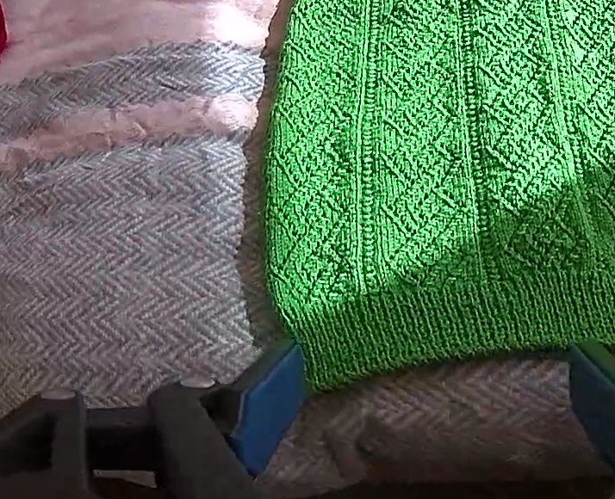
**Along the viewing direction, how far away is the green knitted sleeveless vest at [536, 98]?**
40.9 cm from the camera.

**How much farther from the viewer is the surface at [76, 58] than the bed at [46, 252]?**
I'd say 10.8 cm.

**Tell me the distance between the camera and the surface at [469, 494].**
The surface at [469, 494] sits about 35.2 cm away.

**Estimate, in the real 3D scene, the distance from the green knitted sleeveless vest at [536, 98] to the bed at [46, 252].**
Looks like 35.6 cm.

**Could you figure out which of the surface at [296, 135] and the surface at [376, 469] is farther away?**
I think the surface at [296, 135].

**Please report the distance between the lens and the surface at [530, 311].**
33.0 cm or so.

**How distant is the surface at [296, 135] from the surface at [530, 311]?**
Estimated: 19.0 cm.

